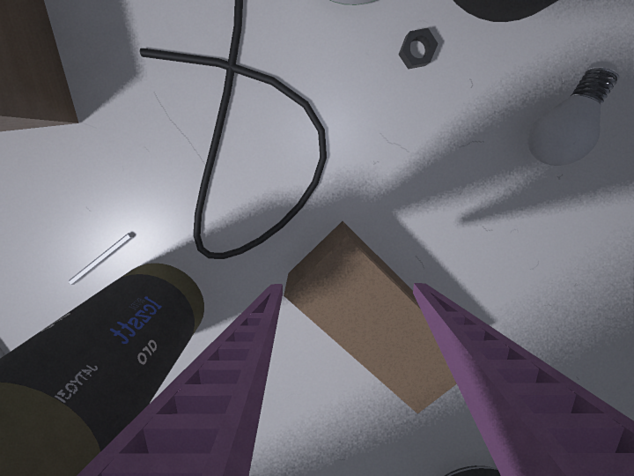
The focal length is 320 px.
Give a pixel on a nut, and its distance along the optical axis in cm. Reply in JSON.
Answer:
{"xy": [428, 46], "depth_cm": 13.5}

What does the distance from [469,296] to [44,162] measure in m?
0.218

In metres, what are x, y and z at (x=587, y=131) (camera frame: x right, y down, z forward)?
(0.105, -0.041, 0.126)

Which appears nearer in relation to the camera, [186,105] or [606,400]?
[186,105]

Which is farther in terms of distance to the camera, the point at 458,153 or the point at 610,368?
the point at 610,368

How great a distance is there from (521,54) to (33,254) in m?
0.247

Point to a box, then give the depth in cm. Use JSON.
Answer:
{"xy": [371, 316], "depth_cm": 14.3}

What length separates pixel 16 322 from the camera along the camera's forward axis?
173mm

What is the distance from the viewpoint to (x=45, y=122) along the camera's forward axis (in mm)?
132

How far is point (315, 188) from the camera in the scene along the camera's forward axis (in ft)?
0.509

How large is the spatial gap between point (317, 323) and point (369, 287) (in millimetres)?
28

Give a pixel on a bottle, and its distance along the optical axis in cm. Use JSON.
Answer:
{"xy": [93, 370], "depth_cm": 9.6}

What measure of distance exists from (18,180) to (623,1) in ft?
0.912

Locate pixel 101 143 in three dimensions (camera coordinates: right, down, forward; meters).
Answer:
(-0.099, -0.043, 0.149)

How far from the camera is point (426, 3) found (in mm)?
134

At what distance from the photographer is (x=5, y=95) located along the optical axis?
11.2 centimetres

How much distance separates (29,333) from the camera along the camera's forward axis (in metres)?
0.175

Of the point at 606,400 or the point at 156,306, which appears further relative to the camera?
the point at 606,400

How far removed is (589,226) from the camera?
16.1 cm

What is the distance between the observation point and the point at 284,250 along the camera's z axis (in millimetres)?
163
